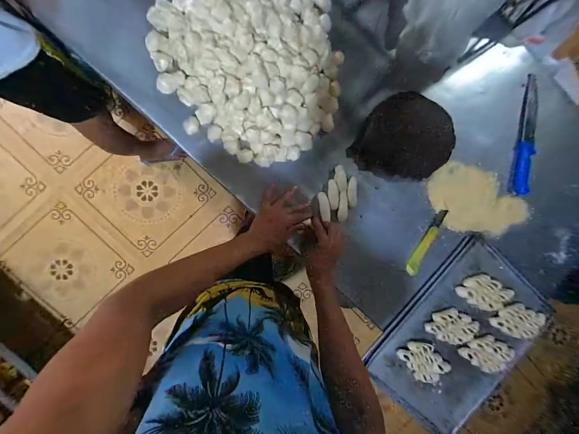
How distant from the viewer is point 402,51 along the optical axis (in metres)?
0.612

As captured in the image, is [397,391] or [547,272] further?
[547,272]

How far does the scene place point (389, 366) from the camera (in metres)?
0.636

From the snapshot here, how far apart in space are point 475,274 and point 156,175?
1385mm

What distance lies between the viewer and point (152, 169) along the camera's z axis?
52.42 inches

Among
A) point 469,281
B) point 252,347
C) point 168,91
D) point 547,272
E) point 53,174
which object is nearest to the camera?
point 252,347

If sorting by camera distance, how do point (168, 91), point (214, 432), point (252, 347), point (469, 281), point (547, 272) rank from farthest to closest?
point (547, 272) → point (469, 281) → point (168, 91) → point (252, 347) → point (214, 432)

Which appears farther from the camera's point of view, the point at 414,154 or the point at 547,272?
the point at 547,272

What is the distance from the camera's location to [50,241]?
1.300 m

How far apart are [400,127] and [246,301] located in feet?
1.734

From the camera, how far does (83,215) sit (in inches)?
52.09

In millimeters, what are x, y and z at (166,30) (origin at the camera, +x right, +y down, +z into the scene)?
(-269, -407, 566)

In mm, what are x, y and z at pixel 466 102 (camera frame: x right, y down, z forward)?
(480, -310, 703)

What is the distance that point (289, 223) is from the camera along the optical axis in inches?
23.64

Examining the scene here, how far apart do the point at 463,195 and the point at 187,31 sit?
741mm

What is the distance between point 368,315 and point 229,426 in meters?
0.503

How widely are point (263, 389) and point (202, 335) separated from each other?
116 millimetres

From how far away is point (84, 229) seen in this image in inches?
52.35

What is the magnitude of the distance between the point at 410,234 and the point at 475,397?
0.453 meters

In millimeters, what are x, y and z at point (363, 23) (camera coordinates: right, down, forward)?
(179, -466, 623)

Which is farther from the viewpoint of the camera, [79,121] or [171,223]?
[171,223]

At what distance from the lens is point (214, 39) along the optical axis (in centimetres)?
55.5

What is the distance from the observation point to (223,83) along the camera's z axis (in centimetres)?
52.8
